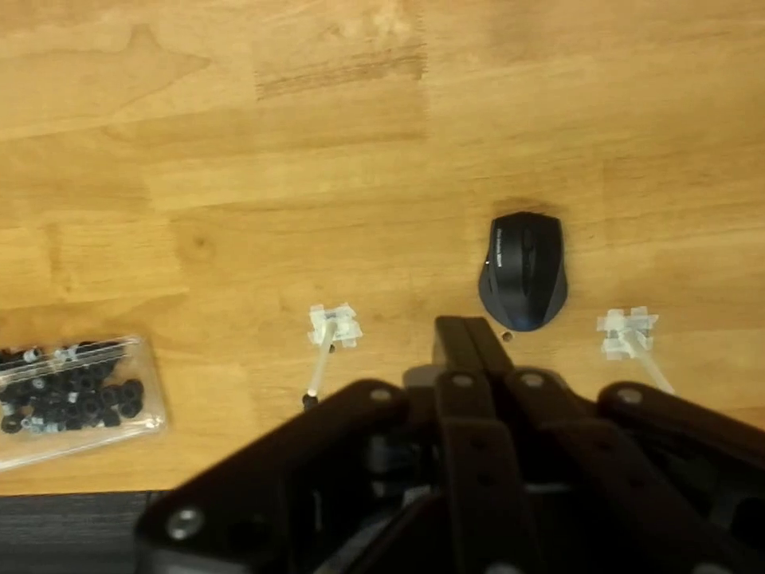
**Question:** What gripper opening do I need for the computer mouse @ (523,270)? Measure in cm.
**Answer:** My estimate is 6.9 cm.

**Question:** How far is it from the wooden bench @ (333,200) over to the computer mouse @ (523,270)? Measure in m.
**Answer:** roughly 0.169 m

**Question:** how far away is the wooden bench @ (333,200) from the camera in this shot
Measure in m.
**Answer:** 0.496 m, roughly.

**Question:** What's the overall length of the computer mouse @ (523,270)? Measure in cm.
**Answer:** I'd put the computer mouse @ (523,270) at 10.5 cm.

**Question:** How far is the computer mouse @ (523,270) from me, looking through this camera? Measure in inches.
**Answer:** About 19.0 in.

